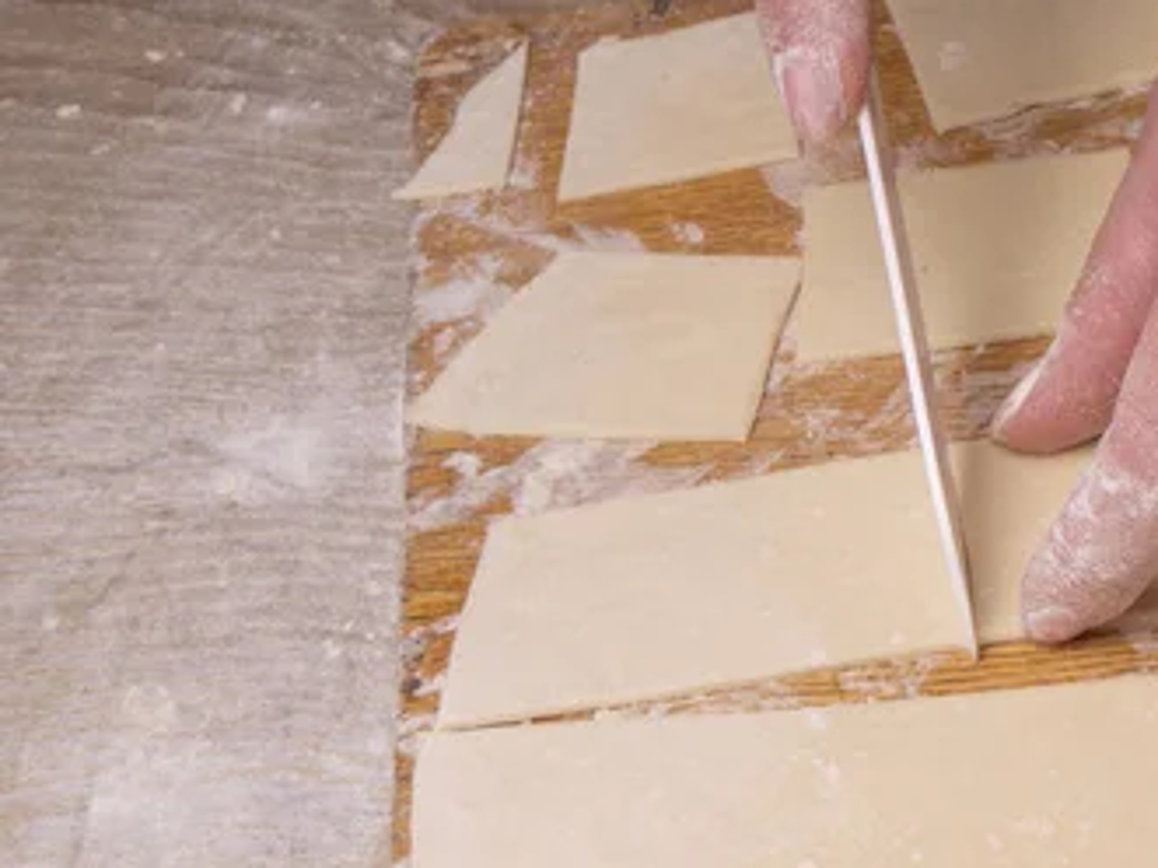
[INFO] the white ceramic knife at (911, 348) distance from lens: 29 in.
